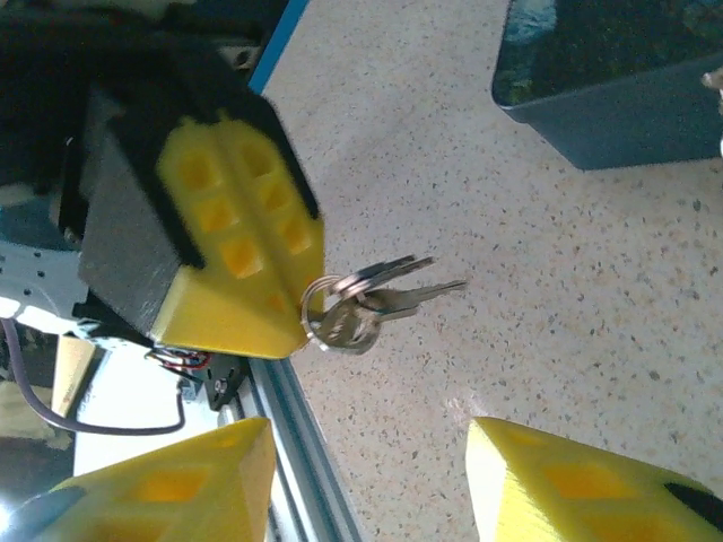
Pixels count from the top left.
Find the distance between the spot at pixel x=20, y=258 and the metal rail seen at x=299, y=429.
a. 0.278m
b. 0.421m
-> a. 0.278m
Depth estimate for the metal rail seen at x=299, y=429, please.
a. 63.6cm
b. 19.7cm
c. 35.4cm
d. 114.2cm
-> c. 35.4cm
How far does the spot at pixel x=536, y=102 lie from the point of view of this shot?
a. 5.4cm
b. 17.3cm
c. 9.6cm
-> b. 17.3cm
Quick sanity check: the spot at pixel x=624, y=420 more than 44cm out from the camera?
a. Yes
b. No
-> b. No
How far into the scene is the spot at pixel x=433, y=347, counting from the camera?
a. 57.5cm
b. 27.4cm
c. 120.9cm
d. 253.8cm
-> b. 27.4cm
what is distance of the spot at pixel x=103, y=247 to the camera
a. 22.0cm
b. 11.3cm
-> b. 11.3cm
